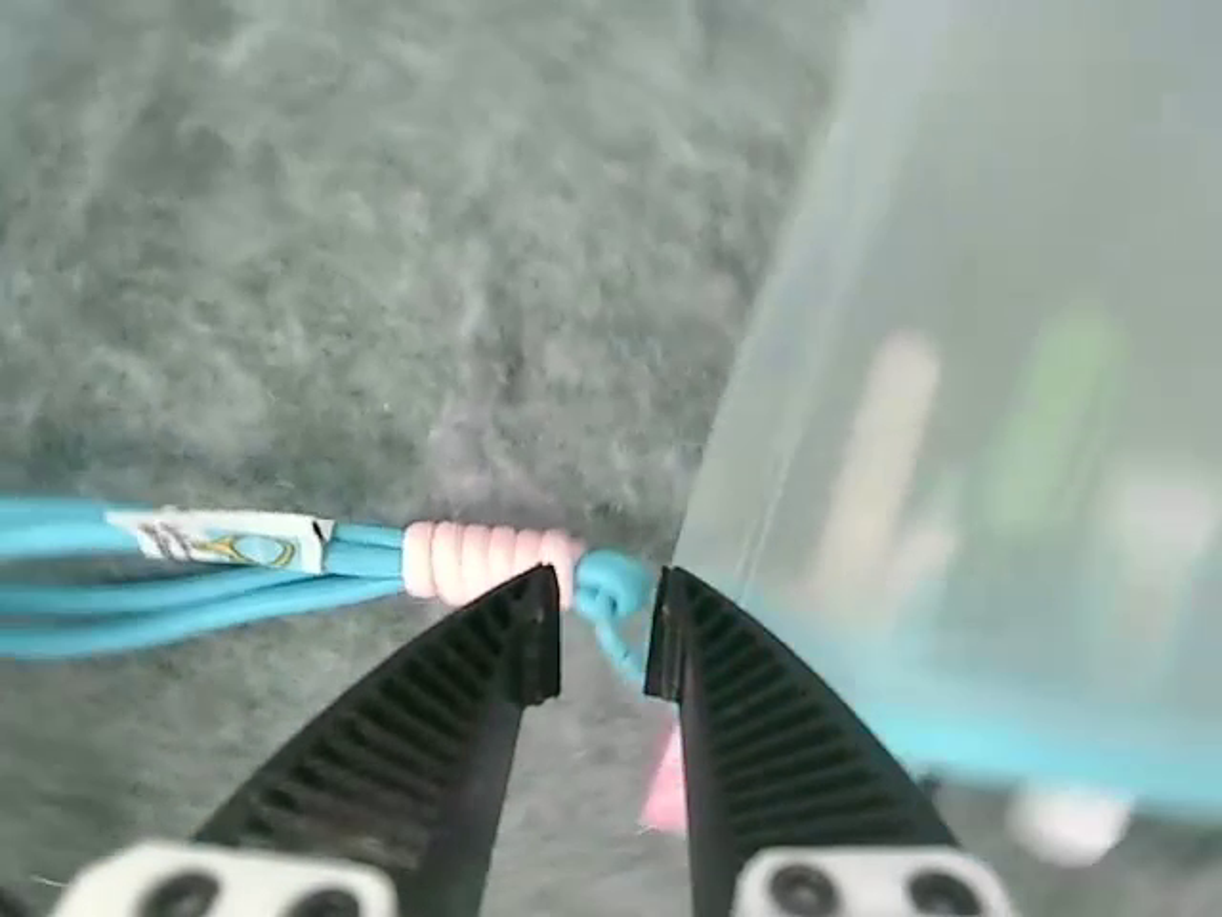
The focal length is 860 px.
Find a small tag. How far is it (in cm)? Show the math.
Position in the image: (210, 535)
Edges: (118, 526), (323, 545)
Size in pixels = √((323 − 118)² + (545 − 526)²) = 206 px
Actual size ≈ 3.8 cm
Depth = focal length × actual size ÷ size in pixels = 860 × 3.8 ÷ 206 = 15.9 cm
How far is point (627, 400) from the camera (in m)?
0.16
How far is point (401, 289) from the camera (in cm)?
14.9
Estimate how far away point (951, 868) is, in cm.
7.6
